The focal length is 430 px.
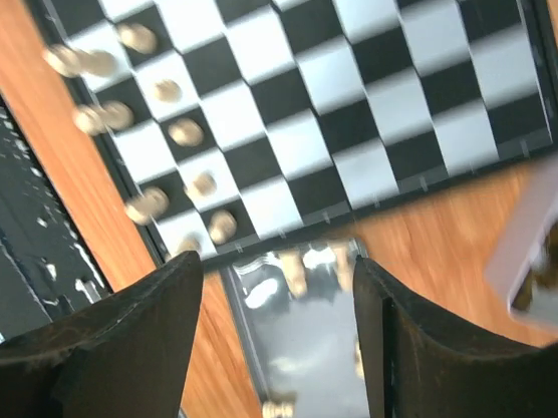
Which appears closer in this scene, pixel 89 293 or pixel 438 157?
pixel 438 157

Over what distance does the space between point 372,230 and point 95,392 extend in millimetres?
286

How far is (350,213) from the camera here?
1.026ft

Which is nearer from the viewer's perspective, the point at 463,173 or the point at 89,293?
the point at 463,173

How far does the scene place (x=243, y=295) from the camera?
1.193 feet

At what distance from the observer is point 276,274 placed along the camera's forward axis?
1.162 feet

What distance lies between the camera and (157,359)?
0.333 feet

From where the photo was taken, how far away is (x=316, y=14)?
278mm

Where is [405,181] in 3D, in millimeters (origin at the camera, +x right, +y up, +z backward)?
(90, 19, -302)

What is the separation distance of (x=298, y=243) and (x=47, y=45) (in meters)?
0.225

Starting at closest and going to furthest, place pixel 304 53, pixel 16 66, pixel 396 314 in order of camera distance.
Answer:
pixel 396 314, pixel 304 53, pixel 16 66

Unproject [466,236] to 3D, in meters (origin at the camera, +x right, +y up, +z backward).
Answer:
(0.146, -0.021, -0.330)

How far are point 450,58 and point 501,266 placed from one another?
0.501ft

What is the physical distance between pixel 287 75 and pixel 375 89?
6.0 cm

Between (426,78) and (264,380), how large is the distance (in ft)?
0.936

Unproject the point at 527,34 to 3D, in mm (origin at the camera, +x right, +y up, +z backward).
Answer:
(158, 111, -267)

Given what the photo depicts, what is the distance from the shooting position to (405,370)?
0.078 meters

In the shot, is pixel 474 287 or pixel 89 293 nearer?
pixel 474 287

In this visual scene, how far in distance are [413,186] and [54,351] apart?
0.889ft

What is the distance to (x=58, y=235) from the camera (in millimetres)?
369

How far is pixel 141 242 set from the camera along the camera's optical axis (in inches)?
14.26

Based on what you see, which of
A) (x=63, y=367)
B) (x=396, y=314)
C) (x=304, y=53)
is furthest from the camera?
(x=304, y=53)

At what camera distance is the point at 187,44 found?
0.959ft
